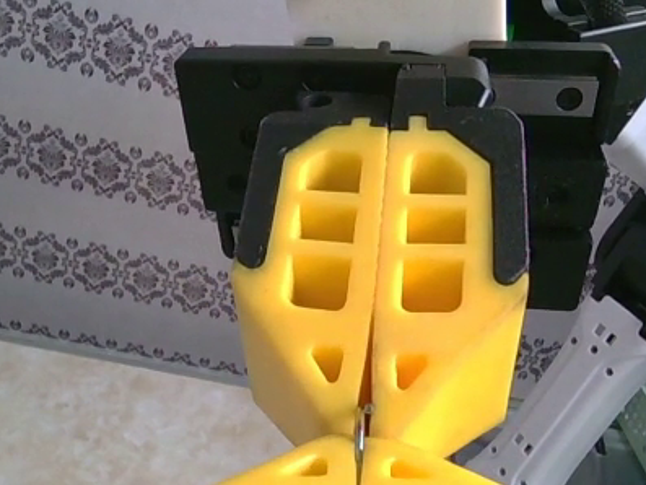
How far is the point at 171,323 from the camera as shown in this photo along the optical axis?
820mm

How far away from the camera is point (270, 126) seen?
0.131 m

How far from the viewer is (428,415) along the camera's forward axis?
0.098m

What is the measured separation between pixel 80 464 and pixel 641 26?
1.986ft

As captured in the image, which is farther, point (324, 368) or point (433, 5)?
point (433, 5)

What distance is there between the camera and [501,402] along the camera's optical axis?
0.116 m

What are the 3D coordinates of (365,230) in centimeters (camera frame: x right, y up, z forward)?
(0.8, 0.2, 11.3)

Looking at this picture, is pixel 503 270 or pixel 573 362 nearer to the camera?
pixel 503 270

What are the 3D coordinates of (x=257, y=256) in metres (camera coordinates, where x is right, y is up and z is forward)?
(-0.011, -0.002, 0.113)

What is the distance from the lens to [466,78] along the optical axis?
13.2 cm

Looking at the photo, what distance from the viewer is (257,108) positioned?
0.499 ft

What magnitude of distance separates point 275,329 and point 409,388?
0.077 feet

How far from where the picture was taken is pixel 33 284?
0.795m

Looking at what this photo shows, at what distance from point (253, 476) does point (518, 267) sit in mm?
55

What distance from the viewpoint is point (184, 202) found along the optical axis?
0.740 meters

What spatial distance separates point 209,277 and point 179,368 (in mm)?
137

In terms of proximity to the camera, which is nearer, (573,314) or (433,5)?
(433,5)

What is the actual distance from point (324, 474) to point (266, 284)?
37mm

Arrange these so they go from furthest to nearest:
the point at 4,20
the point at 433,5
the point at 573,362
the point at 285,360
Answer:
the point at 4,20
the point at 573,362
the point at 433,5
the point at 285,360

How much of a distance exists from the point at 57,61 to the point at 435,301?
25.80 inches

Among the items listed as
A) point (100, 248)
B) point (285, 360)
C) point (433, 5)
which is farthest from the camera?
point (100, 248)

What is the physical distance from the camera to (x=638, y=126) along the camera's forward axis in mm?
296

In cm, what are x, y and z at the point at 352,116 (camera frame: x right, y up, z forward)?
(0.6, 2.6, 13.1)
